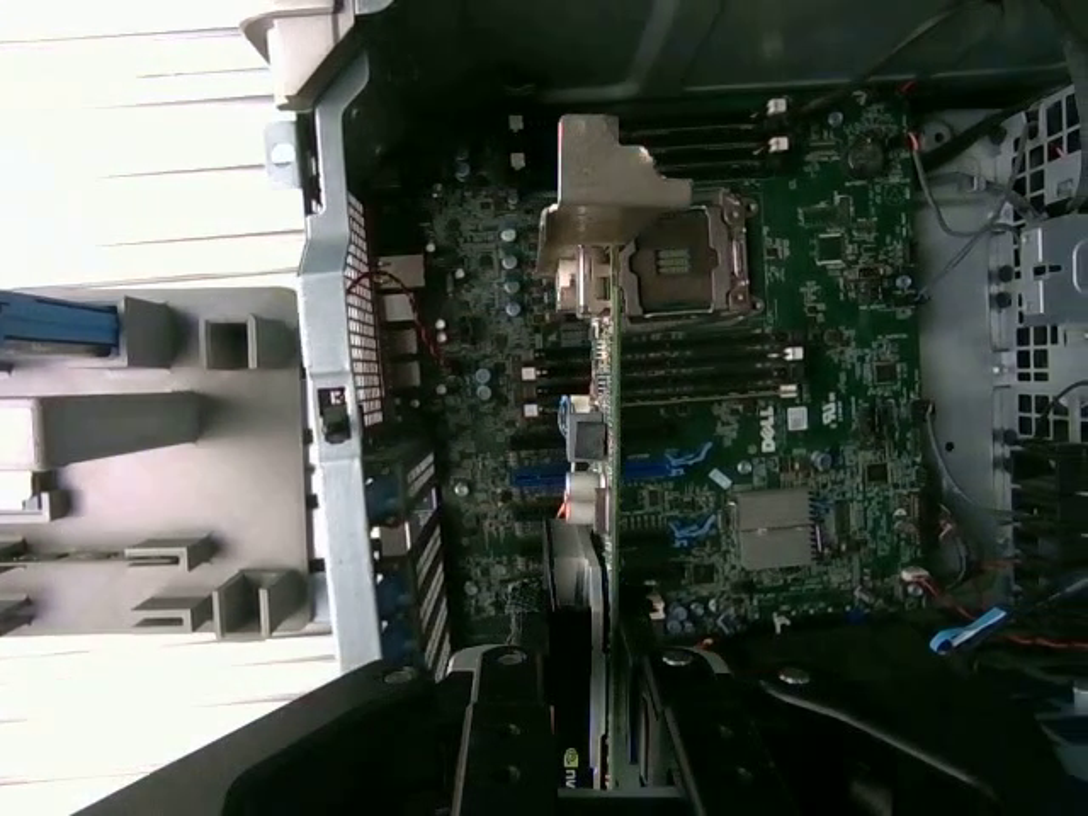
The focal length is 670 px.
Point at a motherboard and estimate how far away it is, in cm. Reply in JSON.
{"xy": [760, 468], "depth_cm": 38.9}
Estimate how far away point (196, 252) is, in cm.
39.3
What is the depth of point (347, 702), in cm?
9.2
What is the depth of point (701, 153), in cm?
37.4
